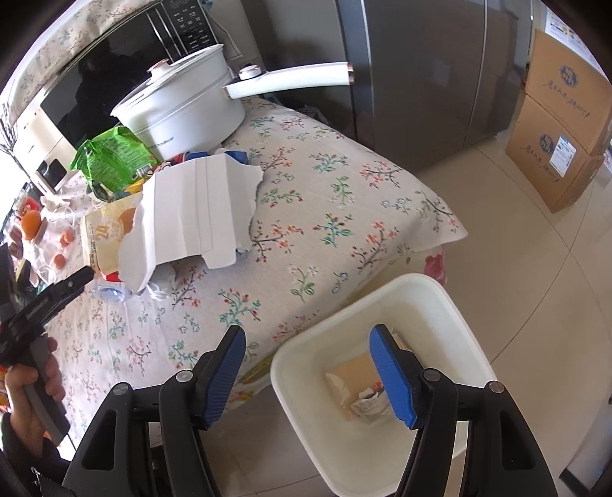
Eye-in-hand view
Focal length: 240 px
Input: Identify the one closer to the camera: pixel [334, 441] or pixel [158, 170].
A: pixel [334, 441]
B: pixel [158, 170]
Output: A
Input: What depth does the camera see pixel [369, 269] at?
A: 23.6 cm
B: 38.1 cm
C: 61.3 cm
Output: A
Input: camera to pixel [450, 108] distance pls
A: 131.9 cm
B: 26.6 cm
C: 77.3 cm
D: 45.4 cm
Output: D
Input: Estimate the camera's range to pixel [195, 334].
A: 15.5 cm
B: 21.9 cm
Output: B
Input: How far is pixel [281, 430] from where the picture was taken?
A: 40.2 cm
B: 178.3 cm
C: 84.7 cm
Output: A
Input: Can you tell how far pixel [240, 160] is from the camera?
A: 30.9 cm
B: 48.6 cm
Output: A
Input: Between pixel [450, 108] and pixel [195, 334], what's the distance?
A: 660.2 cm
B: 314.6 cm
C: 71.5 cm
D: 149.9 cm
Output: C
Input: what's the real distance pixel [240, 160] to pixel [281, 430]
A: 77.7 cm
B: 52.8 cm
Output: B
